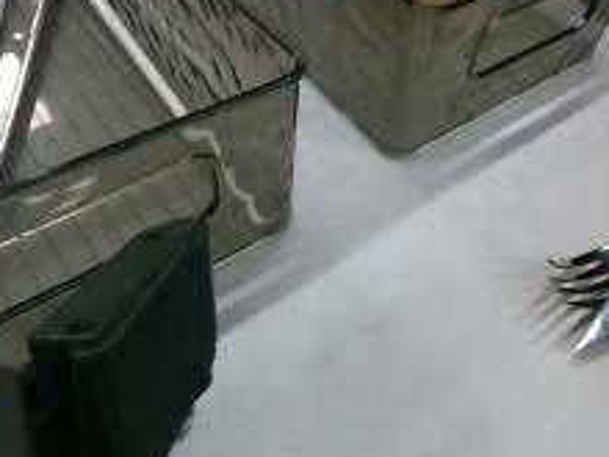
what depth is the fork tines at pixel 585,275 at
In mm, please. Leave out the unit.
225
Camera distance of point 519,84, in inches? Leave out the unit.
10.9
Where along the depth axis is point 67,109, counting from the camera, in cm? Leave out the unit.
26.9
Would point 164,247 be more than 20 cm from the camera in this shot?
No.
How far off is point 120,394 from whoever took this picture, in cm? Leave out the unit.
7.1
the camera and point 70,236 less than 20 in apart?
Yes.
